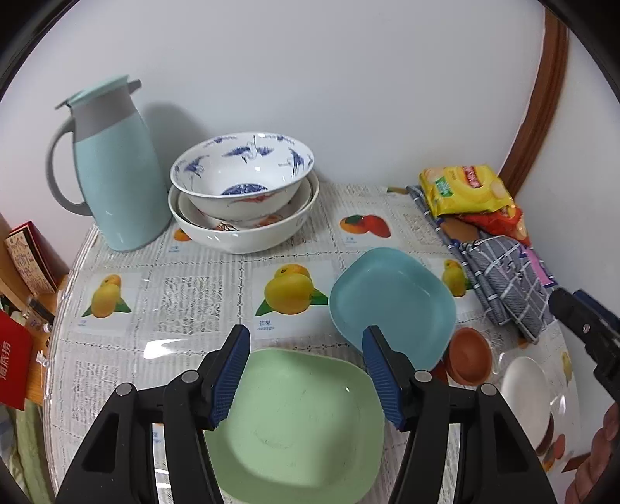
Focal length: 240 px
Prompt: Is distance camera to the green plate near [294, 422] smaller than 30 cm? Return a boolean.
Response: true

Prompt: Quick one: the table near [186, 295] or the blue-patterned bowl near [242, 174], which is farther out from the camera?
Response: the blue-patterned bowl

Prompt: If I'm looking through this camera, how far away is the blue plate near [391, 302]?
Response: 26.6 cm

